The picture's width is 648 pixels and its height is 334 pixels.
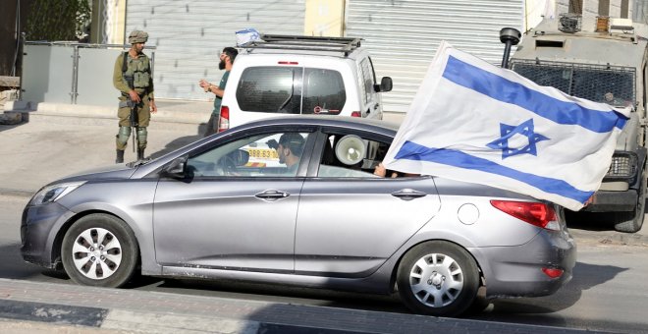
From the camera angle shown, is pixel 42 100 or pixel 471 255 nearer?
pixel 471 255

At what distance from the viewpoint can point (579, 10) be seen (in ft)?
82.9

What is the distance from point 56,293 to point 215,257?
1.27m

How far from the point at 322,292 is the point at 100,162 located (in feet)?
27.8

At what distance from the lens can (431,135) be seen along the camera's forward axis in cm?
808

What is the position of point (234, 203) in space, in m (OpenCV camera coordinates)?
(-0.68, 0.28, 8.49)

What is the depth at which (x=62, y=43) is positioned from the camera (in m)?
19.5

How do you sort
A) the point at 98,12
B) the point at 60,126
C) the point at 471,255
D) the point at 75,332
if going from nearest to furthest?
the point at 75,332 < the point at 471,255 < the point at 60,126 < the point at 98,12

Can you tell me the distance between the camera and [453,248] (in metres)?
8.23

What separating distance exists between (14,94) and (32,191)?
6022mm

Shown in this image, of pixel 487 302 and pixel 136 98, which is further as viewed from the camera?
pixel 136 98

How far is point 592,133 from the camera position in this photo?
8.18 metres

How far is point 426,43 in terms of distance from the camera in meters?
22.0

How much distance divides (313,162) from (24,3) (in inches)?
605

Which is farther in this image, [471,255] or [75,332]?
[471,255]

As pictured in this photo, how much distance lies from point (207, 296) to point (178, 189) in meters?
0.87

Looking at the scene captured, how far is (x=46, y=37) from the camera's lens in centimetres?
2294

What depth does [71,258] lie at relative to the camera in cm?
879

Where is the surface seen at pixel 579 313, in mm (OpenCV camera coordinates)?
(2026, 1163, 8891)

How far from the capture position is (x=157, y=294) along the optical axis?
799 cm

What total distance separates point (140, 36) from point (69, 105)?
204 inches

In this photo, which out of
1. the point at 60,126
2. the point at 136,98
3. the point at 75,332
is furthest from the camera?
the point at 60,126

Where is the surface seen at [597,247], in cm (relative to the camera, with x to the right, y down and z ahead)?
(320, 94, 1315)
